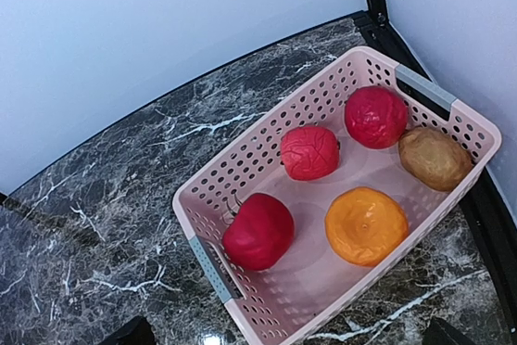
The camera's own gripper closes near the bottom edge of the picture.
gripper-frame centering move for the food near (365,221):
7 centimetres to the right; 7 centimetres down
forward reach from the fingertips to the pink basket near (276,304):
17 centimetres
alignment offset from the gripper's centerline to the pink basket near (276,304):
1 centimetre to the left, then 17 centimetres down
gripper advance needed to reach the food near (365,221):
18 centimetres
